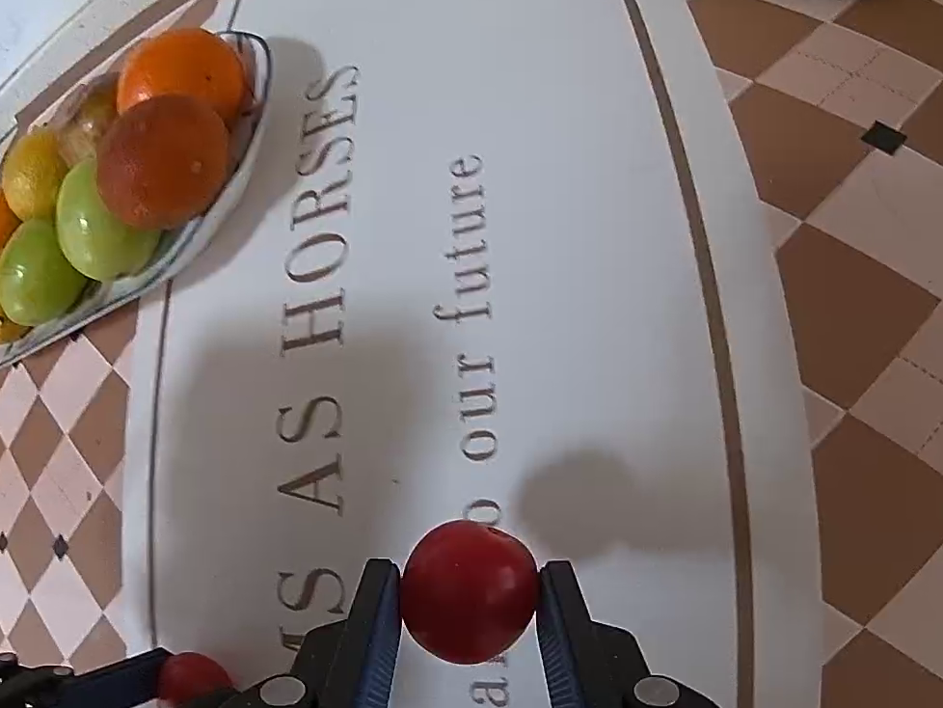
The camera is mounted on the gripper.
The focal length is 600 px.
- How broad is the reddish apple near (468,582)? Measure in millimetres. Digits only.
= 27
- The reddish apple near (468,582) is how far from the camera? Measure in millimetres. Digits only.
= 108
